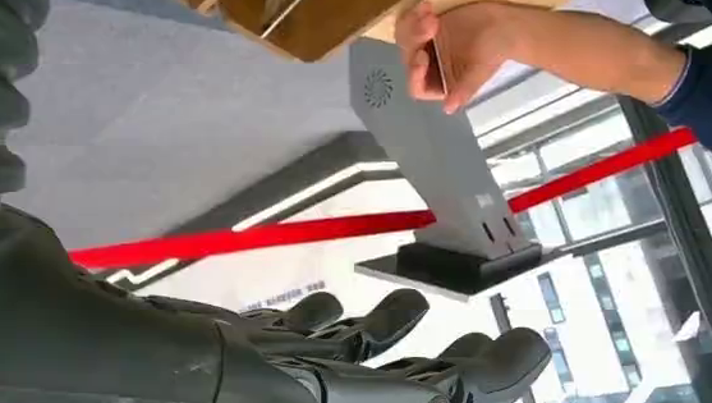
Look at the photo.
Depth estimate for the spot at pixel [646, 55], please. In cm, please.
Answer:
58.2 centimeters
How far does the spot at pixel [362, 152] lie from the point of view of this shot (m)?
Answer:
3.329 meters
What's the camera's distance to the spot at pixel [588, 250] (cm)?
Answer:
354.7 centimeters
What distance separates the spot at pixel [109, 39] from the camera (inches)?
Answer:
68.5 inches
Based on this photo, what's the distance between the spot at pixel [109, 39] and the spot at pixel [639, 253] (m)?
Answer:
3.148 meters
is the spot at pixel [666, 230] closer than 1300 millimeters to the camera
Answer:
no
